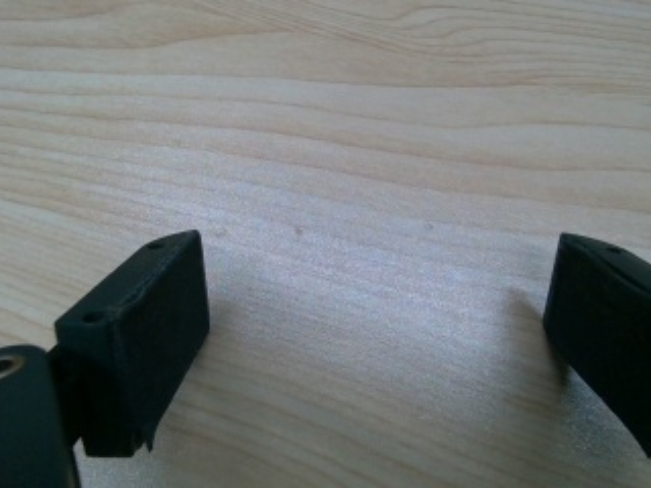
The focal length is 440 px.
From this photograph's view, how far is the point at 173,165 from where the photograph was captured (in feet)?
0.405

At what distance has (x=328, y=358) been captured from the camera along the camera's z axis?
0.098 m

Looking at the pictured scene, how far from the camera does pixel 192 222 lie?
4.53 inches

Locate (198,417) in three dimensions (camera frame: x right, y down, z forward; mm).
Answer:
(-26, 36, 93)

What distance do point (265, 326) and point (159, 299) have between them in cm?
3.5

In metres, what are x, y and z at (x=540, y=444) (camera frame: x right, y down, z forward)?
(0.044, 0.041, 0.089)

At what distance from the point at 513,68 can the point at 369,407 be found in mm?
114

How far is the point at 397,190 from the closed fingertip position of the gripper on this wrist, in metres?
0.023

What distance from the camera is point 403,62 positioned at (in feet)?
0.462

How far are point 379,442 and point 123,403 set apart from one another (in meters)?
0.051

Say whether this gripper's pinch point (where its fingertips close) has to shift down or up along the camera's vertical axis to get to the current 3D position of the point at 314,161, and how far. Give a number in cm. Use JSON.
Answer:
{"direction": "up", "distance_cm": 2.9}

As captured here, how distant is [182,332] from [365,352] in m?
0.040

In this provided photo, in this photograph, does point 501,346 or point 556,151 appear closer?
point 501,346

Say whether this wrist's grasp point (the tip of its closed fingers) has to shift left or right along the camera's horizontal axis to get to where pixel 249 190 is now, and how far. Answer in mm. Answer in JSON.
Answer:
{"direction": "left", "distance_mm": 33}

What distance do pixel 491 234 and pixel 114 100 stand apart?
0.116 m

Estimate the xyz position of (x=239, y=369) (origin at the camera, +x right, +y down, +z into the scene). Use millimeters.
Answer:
(-19, 27, 98)

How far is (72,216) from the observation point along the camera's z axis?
117 millimetres

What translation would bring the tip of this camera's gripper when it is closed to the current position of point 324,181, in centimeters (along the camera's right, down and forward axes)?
(-1.3, -2.3, 0.8)

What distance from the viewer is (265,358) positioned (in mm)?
98

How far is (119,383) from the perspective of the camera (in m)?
0.061

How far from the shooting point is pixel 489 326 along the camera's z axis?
3.96 inches

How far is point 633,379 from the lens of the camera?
0.218 ft

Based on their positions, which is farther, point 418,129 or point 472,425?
point 418,129

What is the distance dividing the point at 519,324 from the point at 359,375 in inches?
1.54
